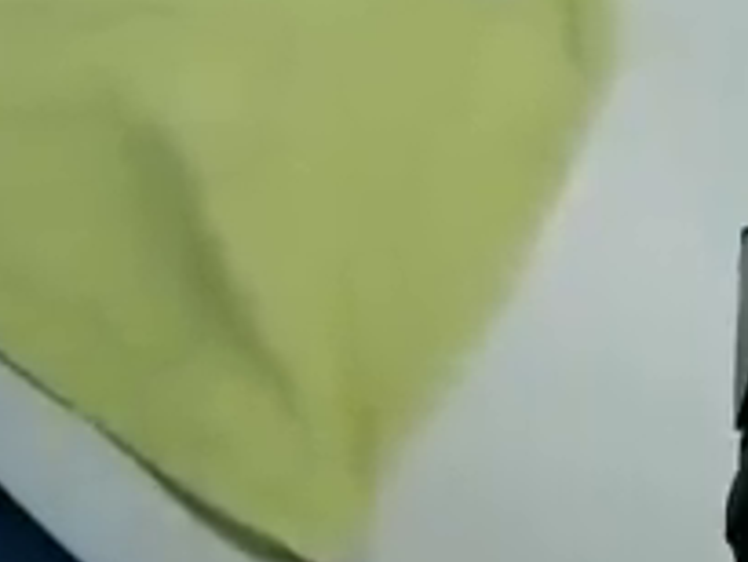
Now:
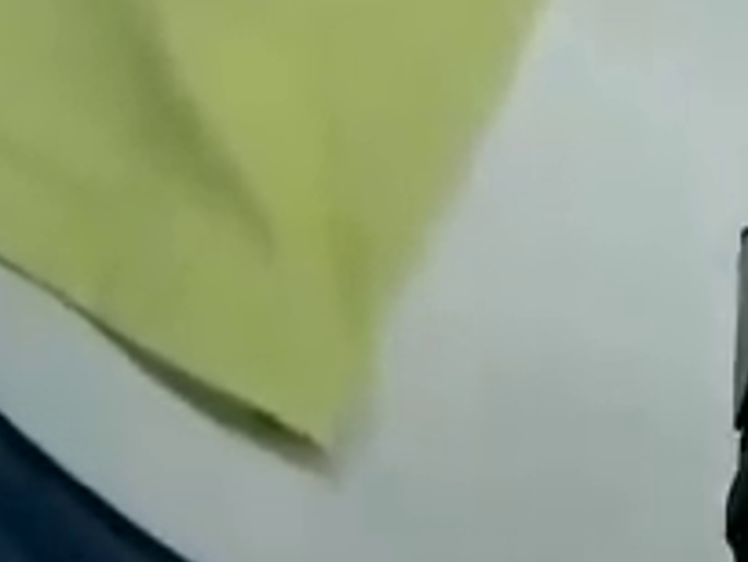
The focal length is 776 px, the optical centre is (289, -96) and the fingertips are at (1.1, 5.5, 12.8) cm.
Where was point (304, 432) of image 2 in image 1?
[313, 560]
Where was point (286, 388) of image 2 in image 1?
[299, 521]
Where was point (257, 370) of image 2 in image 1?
[272, 503]
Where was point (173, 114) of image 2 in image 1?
[205, 275]
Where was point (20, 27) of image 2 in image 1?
[64, 177]
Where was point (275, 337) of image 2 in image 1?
[290, 477]
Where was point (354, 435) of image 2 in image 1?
out of view
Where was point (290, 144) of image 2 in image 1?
[313, 309]
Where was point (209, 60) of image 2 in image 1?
[243, 230]
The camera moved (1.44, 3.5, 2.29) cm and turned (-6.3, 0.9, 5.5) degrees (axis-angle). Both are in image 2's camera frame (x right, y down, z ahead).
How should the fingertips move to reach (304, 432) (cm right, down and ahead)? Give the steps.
In image 1: (313, 560)
Lens distortion: too large to triangulate
Depth by eye ≈ 13.8 cm
Right of the camera ≈ 0.3 cm
Down from the camera ≈ 11.3 cm
From the fingertips = (right, down, depth) − fingertips = (0.3, 11.3, 13.8) − (1.1, 5.5, 12.8) = (-0.8, 5.8, 1.0) cm
Between the fingers? no
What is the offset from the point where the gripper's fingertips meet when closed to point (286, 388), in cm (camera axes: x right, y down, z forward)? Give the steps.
In image 1: (299, 521)
Lens distortion: too large to triangulate
Depth by eye ≈ 14.4 cm
Right of the camera ≈ -0.1 cm
Down from the camera ≈ 10.5 cm
From the fingertips = (right, down, depth) − fingertips = (-0.1, 10.5, 14.4) − (1.1, 5.5, 12.8) = (-1.2, 5.0, 1.6) cm
Between the fingers? no
